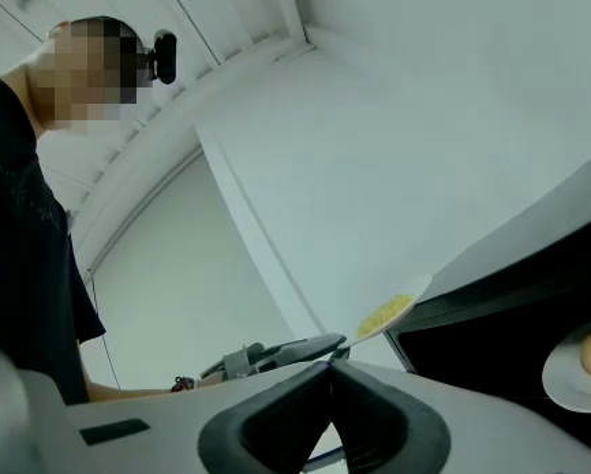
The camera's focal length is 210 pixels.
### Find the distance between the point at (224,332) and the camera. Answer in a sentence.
Seen from the camera, the point at (224,332) lies at a depth of 41.6 inches.

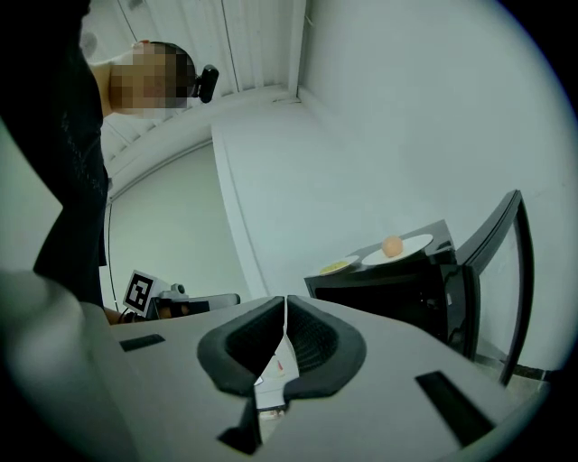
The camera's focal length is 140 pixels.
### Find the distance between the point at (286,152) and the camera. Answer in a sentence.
Seen from the camera, the point at (286,152) lies at a depth of 40.3 inches.

